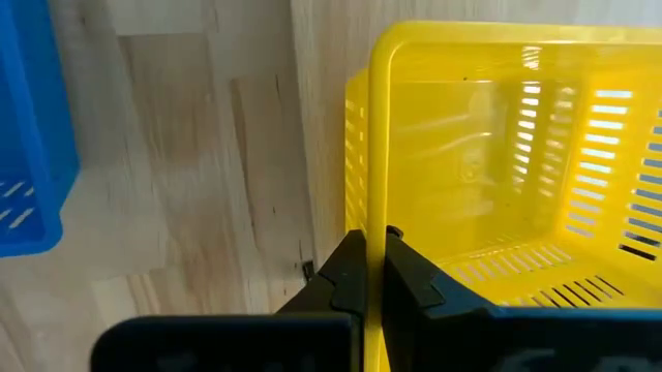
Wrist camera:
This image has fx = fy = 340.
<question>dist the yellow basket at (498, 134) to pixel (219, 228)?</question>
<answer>approximately 7.1 inches</answer>
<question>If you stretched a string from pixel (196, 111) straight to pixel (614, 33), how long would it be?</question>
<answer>approximately 6.5 inches</answer>
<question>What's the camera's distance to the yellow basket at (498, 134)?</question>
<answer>approximately 8.3 inches</answer>
